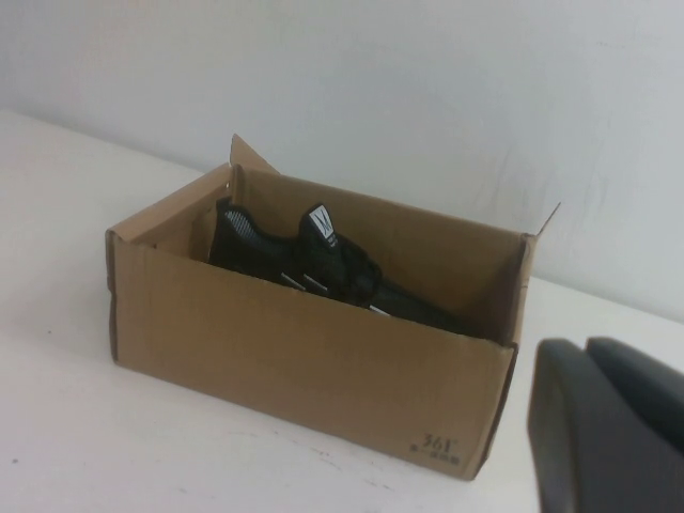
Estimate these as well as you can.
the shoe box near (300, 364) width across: 31.5 cm
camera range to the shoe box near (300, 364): 48.7 cm
